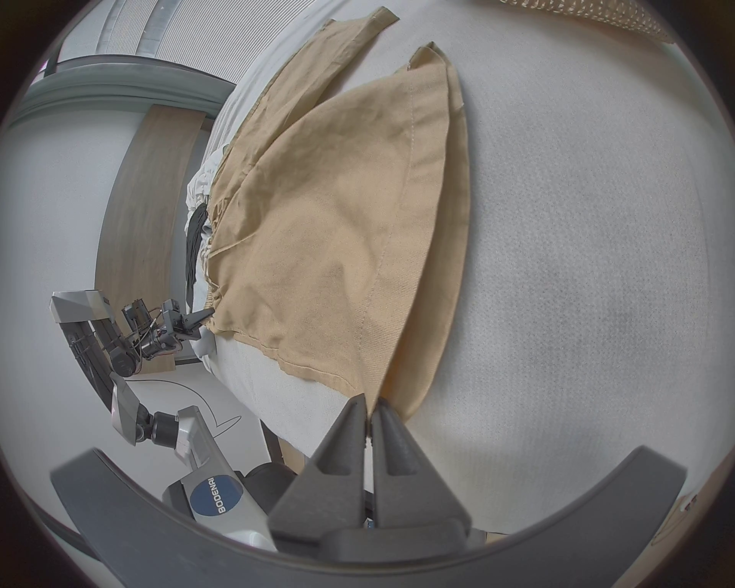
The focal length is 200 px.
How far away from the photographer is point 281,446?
110.8cm

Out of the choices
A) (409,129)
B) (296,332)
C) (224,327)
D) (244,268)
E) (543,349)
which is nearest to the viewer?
(543,349)

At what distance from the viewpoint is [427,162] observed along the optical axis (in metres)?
0.083

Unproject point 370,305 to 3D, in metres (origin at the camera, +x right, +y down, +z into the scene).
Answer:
(0.002, 0.005, 0.097)

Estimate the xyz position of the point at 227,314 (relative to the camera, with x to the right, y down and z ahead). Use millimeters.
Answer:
(-206, 29, 257)

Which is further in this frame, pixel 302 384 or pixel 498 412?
pixel 302 384

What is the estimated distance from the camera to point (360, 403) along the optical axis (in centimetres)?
8.0

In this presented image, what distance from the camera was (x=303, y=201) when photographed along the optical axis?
0.153m

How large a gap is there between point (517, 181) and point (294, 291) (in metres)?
0.163

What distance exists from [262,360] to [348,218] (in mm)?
207

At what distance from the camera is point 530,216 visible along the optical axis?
66mm

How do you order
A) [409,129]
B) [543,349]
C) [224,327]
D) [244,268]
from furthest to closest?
[224,327]
[244,268]
[409,129]
[543,349]

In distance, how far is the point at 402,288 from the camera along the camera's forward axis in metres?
0.086

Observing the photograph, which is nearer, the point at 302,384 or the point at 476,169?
the point at 476,169

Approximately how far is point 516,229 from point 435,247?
3.7 cm

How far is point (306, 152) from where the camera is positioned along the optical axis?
0.451ft

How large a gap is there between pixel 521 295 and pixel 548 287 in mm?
12

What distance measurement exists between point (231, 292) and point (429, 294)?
276 millimetres

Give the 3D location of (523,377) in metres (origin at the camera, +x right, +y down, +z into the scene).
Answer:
(0.069, 0.036, 0.069)

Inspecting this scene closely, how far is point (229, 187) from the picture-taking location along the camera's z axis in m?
0.250

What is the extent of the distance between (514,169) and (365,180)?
0.274 feet

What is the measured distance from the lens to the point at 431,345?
0.088 metres

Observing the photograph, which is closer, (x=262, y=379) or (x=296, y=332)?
(x=296, y=332)
